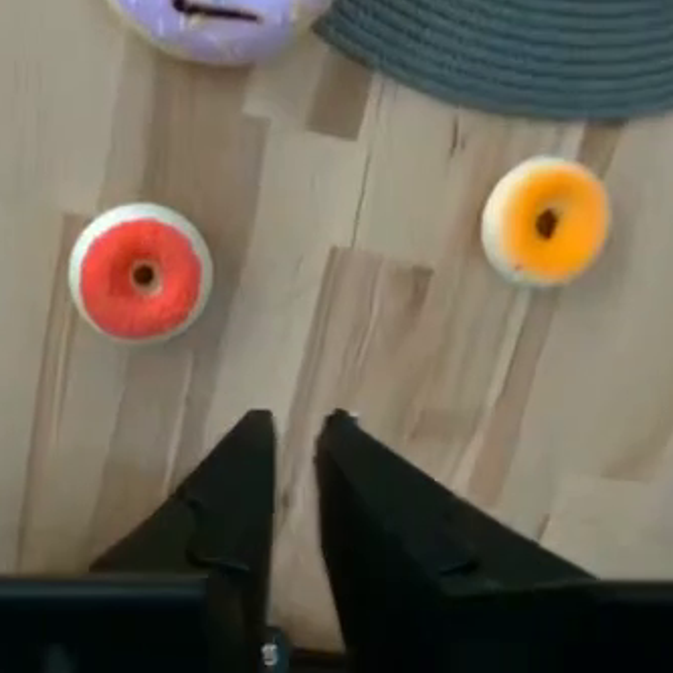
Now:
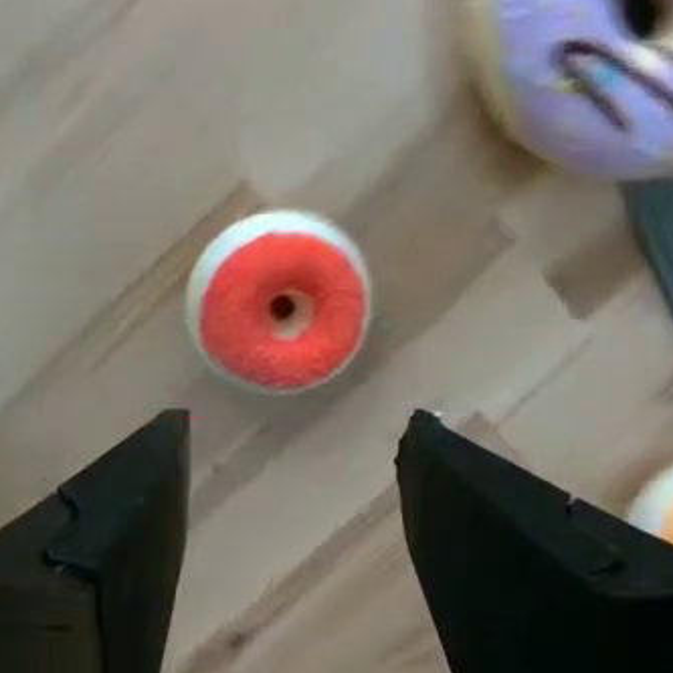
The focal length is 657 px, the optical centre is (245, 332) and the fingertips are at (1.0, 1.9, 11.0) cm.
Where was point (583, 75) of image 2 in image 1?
[200, 6]
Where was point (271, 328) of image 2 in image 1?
[143, 293]
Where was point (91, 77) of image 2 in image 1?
out of view
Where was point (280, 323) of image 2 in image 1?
[149, 286]
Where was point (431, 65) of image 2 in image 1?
[126, 46]
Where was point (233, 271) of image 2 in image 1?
[91, 276]
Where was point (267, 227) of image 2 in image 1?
[92, 235]
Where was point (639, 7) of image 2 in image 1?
out of view
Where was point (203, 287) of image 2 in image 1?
[80, 299]
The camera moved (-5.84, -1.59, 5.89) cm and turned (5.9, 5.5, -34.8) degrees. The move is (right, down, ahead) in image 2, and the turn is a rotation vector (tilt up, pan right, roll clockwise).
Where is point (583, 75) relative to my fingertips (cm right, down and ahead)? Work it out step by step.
In image 1: (200, 6)
Lens distortion: small
Without the rotation = (200, 6) rotated by (-5.9, -5.5, 34.8) degrees = (310, 96)
Disparity in x = 310 − 583 = -273 px
Pixels from centre = 310 − 245 = 65 px
Depth = (focal length × move right − pixels from centre × move ahead) / disparity = (657 × (-5.84) − 65 × 5.89) / (-273) = (-3836.88 − 382.85) / (-273) = -4219.73 / (-273) = 15.5 cm
Right of the camera = (x − centre x) × depth / focal length = (583 − 245) × 15.5 / 657 = 8.0 cm
Down from the camera = (y − centre y) × depth / focal length = (75 − 332) × 15.5 / 657 = -6.1 cm
Offset = (right, down, depth) − fingertips = (8.0, -6.1, 15.5) − (1.0, 1.9, 11.0) = (7.0, -8.0, 4.5) cm
Between the fingers? no
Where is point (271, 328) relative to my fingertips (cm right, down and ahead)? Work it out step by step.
In image 1: (143, 293)
Lens distortion: small
Without the rotation = (143, 293) rotated by (-5.9, -5.5, 34.8) degrees = (103, 286)
Disparity in x = 103 − 271 = -168 px
Pixels from centre = 103 − 245 = -142 px
Depth = (focal length × move right − pixels from centre × move ahead) / disparity = (657 × (-5.84) − (-142) × 5.89) / (-168) = (-3836.88 − (-836.38)) / (-168) = -3000.5 / (-168) = 17.9 cm
Right of the camera = (x − centre x) × depth / focal length = (271 − 245) × 17.9 / 657 = 0.7 cm
Down from the camera = (y − centre y) × depth / focal length = (328 − 332) × 17.9 / 657 = -0.1 cm
Offset = (right, down, depth) − fingertips = (0.7, -0.1, 17.9) − (1.0, 1.9, 11.0) = (-0.3, -2.0, 6.9) cm
Between the fingers? no
